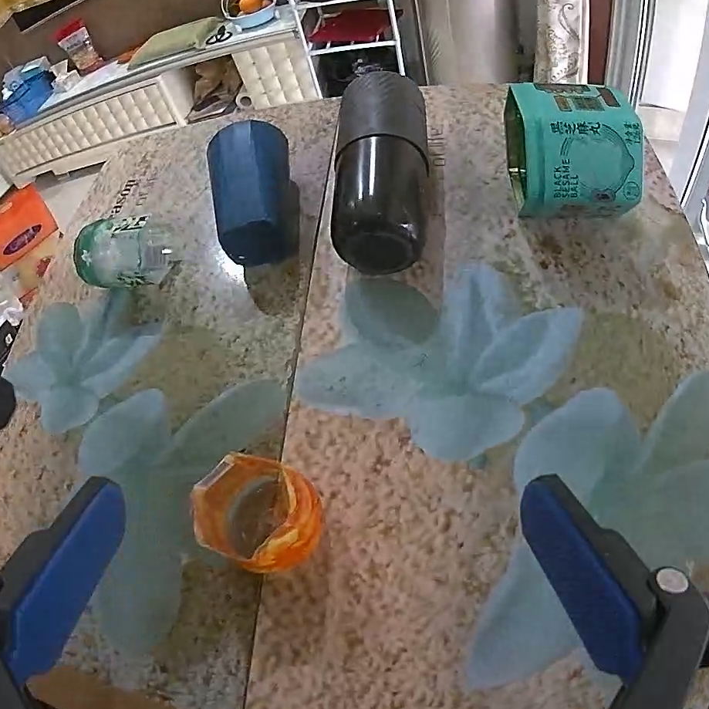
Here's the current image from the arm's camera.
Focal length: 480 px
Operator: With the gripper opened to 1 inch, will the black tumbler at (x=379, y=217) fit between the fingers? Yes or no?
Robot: no
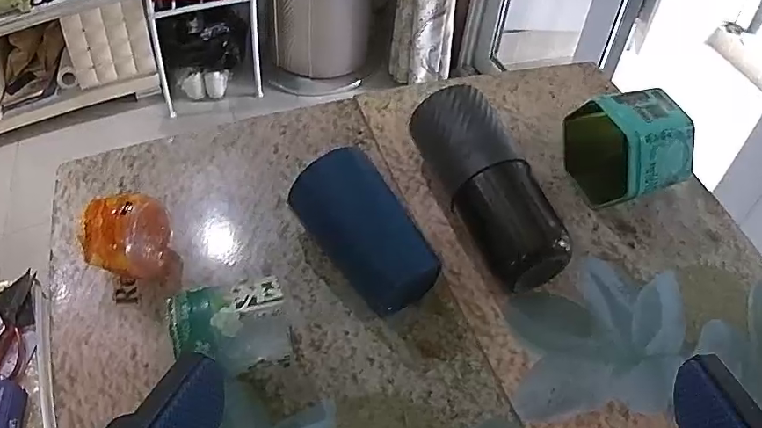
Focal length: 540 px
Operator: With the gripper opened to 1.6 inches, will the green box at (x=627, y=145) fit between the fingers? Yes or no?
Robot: no
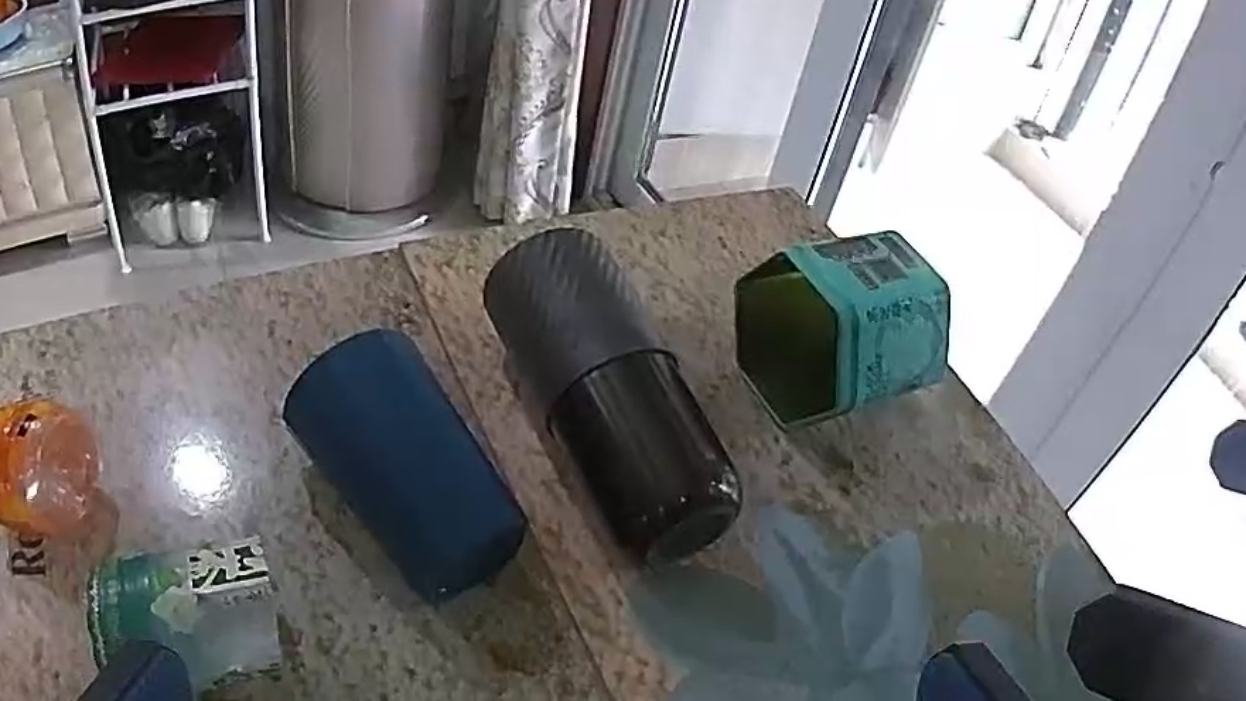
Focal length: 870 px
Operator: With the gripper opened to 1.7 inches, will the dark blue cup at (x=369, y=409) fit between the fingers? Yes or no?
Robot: no
